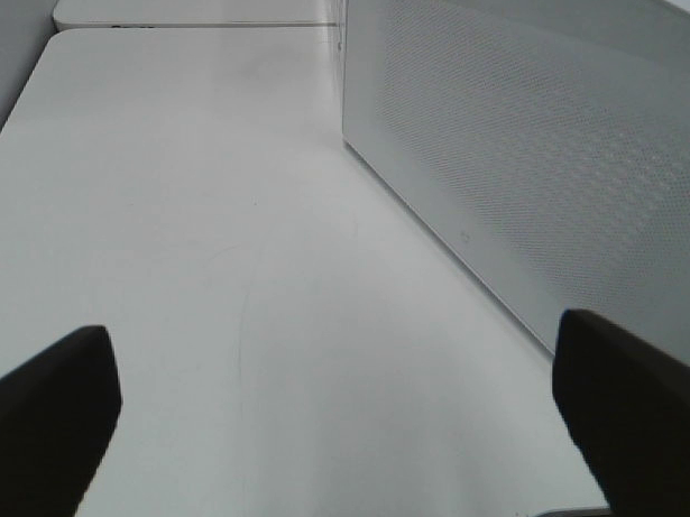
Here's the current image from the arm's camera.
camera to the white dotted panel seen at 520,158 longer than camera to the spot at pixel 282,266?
no

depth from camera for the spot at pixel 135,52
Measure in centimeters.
Roughly 66.7 centimetres from the viewpoint.

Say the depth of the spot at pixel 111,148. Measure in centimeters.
It's 55.4 centimetres away.

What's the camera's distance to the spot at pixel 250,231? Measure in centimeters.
It's 48.6 centimetres away.

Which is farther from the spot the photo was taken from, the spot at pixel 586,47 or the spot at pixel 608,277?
Farther: the spot at pixel 608,277

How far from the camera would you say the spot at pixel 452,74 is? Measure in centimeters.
Maybe 37.6 centimetres.

